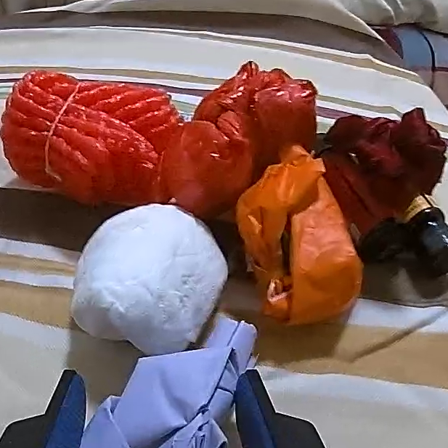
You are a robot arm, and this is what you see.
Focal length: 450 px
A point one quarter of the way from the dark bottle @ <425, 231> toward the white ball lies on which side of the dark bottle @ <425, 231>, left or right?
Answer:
left
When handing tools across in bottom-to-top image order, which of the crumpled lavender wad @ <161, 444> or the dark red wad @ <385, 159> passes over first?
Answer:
the crumpled lavender wad
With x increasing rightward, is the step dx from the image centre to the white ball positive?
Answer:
no
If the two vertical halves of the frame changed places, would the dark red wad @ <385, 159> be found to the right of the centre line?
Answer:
no
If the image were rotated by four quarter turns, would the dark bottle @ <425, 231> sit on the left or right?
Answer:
right
